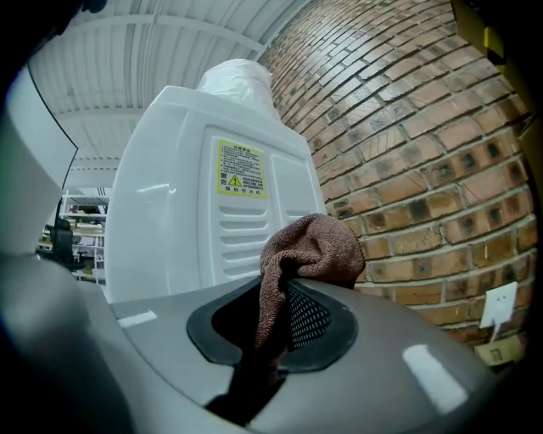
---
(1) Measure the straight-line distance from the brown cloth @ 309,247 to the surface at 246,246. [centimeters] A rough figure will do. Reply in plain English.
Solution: Estimated: 6 centimetres.
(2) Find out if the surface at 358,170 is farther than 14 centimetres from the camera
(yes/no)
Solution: Yes
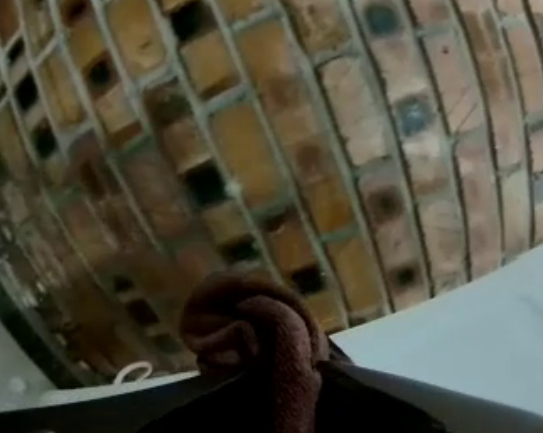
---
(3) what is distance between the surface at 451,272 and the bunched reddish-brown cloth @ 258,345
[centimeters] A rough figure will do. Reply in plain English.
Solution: It's about 31 centimetres.
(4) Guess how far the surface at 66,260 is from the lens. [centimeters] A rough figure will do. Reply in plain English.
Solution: Somewhere near 32 centimetres.
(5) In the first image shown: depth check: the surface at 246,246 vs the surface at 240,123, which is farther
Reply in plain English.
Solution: The more distant is the surface at 240,123.
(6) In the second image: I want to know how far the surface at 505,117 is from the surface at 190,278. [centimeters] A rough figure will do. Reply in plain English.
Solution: Around 44 centimetres.
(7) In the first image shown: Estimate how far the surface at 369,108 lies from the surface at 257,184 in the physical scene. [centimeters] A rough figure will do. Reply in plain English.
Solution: ~39 centimetres
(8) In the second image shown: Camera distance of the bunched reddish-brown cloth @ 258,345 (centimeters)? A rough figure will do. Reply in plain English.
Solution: About 10 centimetres from the camera.
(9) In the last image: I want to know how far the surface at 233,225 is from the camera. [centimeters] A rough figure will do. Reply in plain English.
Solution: Approximately 29 centimetres.
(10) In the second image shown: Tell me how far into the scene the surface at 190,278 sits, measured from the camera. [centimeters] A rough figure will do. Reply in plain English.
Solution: Maybe 32 centimetres.
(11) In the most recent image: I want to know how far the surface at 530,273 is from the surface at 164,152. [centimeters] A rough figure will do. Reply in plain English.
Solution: 33 centimetres
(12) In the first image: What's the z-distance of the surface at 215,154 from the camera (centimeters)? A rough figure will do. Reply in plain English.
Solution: About 12 centimetres from the camera.
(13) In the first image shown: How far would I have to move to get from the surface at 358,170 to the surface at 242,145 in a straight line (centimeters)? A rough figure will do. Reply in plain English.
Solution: Roughly 30 centimetres.
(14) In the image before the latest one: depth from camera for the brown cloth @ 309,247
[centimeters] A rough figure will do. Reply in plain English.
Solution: That's 11 centimetres.
